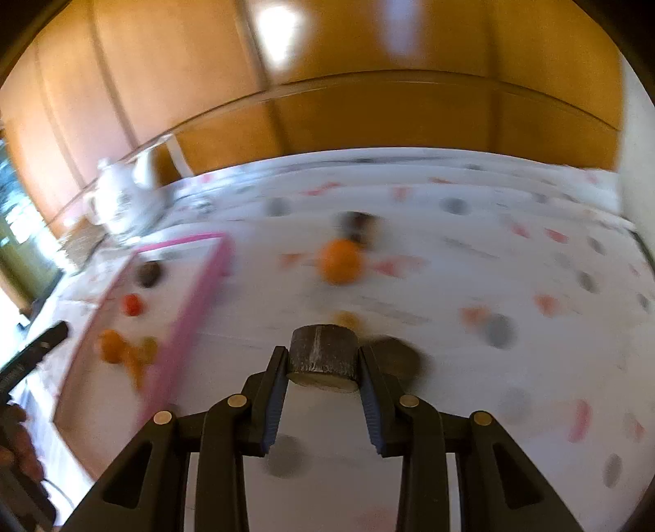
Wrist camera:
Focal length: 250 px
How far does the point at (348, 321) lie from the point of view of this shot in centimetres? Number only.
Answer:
18.3
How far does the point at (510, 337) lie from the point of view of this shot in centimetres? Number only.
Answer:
16.1
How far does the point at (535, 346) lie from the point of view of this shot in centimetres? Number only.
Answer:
14.8
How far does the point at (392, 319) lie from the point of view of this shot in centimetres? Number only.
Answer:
20.0
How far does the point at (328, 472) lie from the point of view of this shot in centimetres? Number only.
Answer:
12.8
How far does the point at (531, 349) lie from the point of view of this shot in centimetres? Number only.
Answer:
14.7
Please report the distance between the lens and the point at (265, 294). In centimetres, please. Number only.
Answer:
24.2
